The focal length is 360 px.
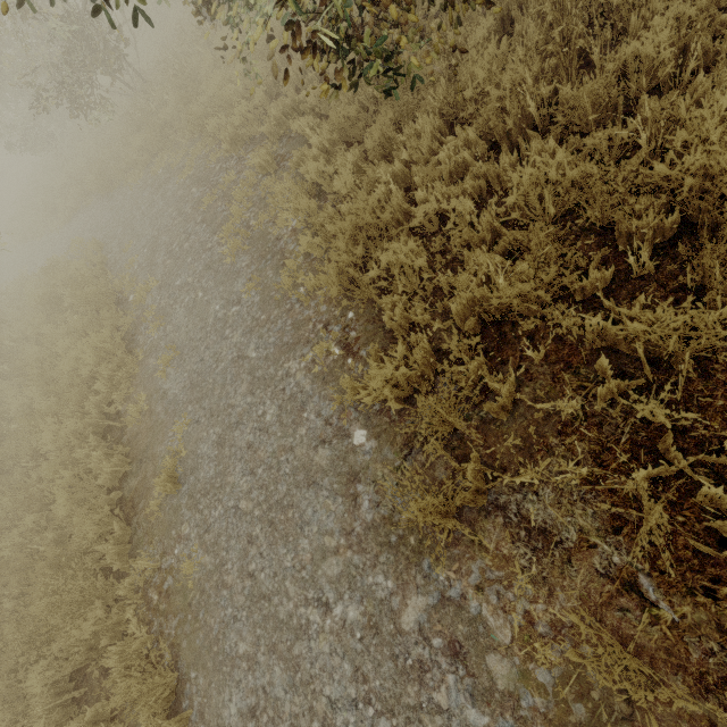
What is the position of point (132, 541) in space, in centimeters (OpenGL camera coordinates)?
(-297, -228, -467)

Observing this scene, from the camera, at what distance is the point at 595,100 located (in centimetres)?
321

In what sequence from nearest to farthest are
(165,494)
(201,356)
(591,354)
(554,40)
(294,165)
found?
(591,354), (554,40), (165,494), (201,356), (294,165)

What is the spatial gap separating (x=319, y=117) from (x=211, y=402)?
533cm

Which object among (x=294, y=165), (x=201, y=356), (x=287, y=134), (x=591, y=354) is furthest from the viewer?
(x=287, y=134)

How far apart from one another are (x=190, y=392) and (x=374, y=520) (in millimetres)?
3547

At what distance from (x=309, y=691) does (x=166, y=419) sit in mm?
3934

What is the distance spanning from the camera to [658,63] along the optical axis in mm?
3010

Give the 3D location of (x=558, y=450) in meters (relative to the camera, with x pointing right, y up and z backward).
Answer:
(1.37, -0.61, -2.55)

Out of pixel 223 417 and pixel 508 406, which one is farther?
pixel 223 417

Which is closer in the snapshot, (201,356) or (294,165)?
(201,356)

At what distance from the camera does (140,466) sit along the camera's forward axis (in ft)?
17.2

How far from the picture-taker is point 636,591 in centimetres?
208

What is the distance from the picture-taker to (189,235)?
7.57 metres

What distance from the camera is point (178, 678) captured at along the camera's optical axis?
3.49 metres

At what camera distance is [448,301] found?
3.45m

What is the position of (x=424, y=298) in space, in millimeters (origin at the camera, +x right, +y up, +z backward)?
(618, 664, -3697)

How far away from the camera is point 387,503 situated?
306 cm

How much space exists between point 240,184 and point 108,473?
17.4ft

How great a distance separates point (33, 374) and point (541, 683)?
9.40 m

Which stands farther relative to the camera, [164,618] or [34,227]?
[34,227]

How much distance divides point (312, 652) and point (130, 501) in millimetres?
3556

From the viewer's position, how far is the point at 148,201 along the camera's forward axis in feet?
32.9
